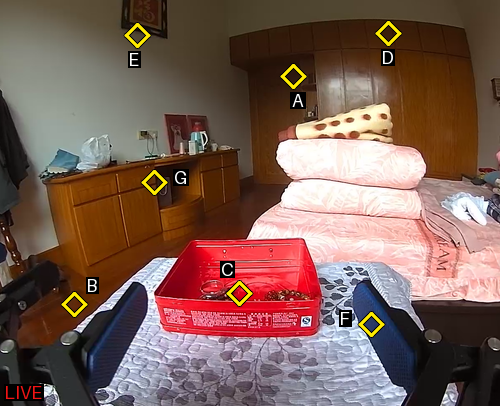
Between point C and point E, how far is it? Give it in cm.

Roughly 278cm.

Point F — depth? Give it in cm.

Roughly 9cm.

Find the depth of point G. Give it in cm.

Roughly 199cm.

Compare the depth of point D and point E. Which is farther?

Point D.

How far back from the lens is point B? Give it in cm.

Roughly 116cm.

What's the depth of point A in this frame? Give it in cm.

Roughly 383cm.

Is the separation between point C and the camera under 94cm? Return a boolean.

True

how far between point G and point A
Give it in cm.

Roughly 306cm.

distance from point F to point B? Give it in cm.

Roughly 161cm.

